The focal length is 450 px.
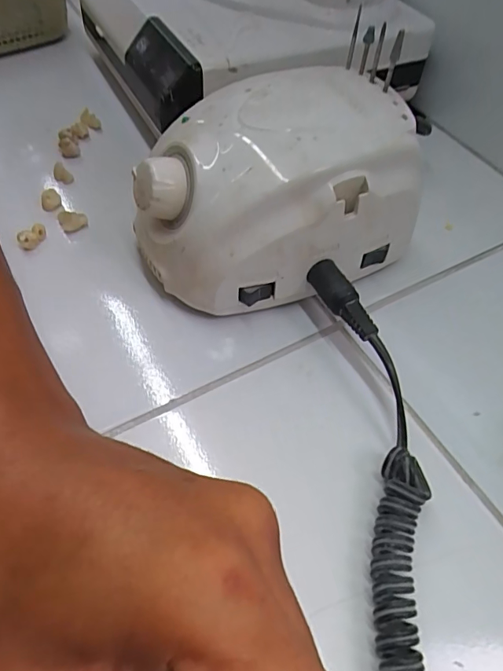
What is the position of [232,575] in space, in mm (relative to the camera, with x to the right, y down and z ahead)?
(-4, 54, 102)

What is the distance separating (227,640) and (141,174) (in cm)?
18.8

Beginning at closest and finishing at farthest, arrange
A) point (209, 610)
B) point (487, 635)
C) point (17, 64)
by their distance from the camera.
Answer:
point (209, 610)
point (487, 635)
point (17, 64)

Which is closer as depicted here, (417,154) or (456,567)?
(456,567)

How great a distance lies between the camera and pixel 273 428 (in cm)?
21.6

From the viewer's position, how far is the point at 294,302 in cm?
24.9

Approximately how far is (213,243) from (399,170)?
0.098 m

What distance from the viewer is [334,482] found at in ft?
0.658

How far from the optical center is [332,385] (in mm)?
228

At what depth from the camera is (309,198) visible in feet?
0.671

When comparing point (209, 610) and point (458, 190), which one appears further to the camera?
point (458, 190)

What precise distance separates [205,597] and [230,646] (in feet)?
0.036

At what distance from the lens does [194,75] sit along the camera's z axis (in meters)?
0.259

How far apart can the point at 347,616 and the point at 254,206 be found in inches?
6.65

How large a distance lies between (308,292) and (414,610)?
14.9cm

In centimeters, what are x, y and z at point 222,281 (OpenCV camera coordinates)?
(-1.4, -2.6, 21.9)

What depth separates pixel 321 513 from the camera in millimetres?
194

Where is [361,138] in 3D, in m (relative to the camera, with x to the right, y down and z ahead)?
(0.051, -0.090, 0.208)

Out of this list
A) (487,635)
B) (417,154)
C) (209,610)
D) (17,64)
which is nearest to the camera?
(209,610)

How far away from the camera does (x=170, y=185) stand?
206mm

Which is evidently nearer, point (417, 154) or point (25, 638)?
point (25, 638)

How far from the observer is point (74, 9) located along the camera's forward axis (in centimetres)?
47.4

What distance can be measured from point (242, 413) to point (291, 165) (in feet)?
0.383
